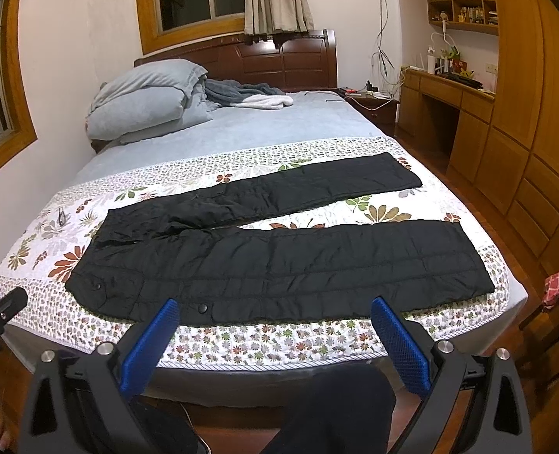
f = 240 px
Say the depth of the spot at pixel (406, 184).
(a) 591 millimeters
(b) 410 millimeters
a
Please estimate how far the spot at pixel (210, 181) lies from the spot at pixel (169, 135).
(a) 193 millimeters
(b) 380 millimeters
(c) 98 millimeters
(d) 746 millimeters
d
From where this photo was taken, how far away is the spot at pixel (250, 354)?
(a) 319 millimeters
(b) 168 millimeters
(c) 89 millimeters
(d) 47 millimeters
a
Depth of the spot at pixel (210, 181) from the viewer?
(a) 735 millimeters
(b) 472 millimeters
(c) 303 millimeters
a
